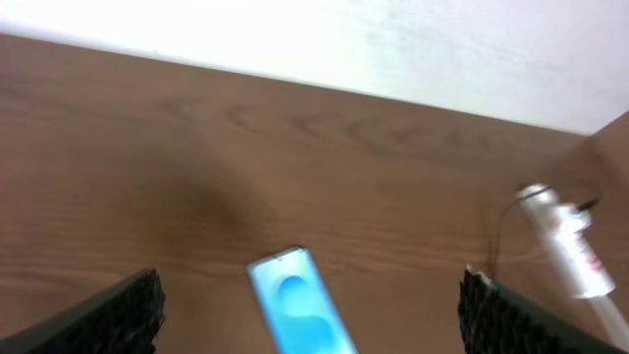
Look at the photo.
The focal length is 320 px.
Give the sideways, vertical and forward/back distances from the fingertips to the phone located at (305, 323).
A. left: 1.3 cm, up: 21.8 cm, forward: 16.7 cm
B. left: 1.3 cm, down: 21.8 cm, forward: 16.7 cm
Answer:
B
